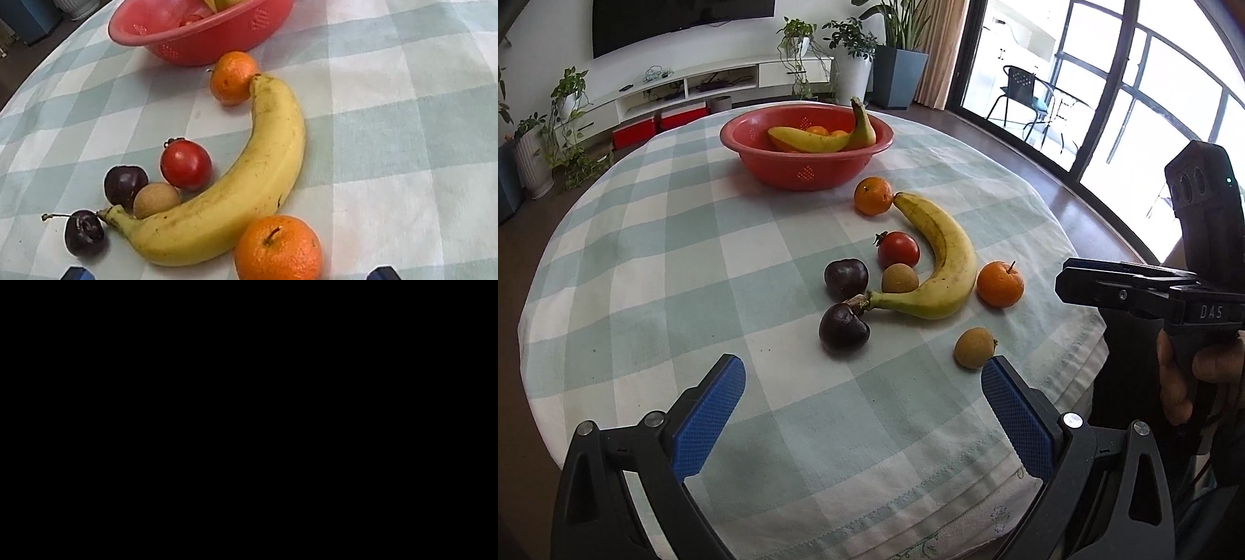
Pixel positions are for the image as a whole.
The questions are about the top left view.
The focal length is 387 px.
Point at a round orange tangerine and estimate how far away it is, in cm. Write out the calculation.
Position in the image: (278, 256)
Endpoints: (236, 268), (321, 247)
Size in the image = √((321 − 236)² + (268 − 247)²) = 88 px
Actual size ≈ 3.8 cm
Depth = focal length × actual size ÷ size in the image = 387 × 3.8 ÷ 88 = 16.7 cm
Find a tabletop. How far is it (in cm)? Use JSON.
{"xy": [448, 121], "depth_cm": 19.1}
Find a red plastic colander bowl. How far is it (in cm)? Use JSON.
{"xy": [265, 20], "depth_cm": 28.6}
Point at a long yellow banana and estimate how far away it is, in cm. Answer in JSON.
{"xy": [240, 184], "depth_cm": 19.1}
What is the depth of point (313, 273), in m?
0.16
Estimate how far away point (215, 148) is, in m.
0.26
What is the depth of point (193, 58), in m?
0.30
